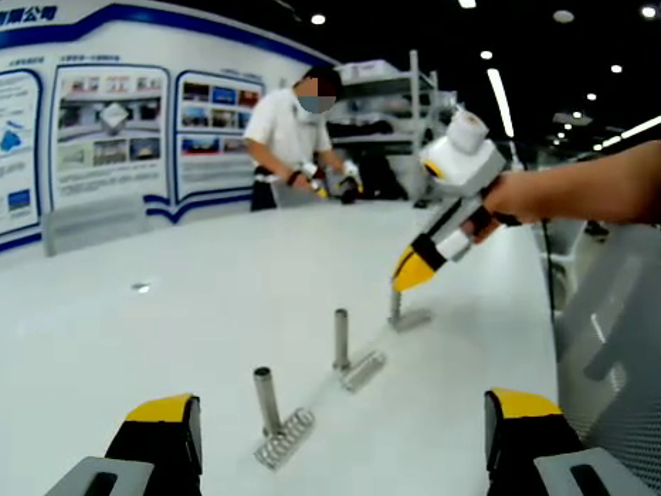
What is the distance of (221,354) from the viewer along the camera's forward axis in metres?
0.280

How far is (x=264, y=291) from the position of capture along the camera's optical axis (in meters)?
0.451

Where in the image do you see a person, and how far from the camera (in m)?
[301,142], 1.539 m

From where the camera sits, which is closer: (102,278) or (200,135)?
(102,278)

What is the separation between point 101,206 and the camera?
2.696 ft

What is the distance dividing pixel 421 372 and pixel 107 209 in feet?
3.550

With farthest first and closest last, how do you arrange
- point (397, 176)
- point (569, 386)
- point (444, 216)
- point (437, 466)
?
1. point (397, 176)
2. point (444, 216)
3. point (569, 386)
4. point (437, 466)

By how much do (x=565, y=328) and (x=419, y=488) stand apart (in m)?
0.312

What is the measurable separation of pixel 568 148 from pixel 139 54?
5.323m

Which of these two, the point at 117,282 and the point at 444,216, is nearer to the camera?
the point at 444,216

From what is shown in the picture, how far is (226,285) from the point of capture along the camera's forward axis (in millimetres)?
473

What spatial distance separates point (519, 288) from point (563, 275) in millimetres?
732

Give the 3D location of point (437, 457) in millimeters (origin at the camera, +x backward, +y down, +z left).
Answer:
(-156, 139, -71)

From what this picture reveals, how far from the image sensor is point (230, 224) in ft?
3.486

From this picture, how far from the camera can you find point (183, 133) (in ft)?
6.715

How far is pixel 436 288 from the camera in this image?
17.89 inches

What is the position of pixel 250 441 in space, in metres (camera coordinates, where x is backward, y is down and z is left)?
(-0.175, 0.136, 0.057)

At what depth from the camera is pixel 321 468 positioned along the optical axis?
0.508ft
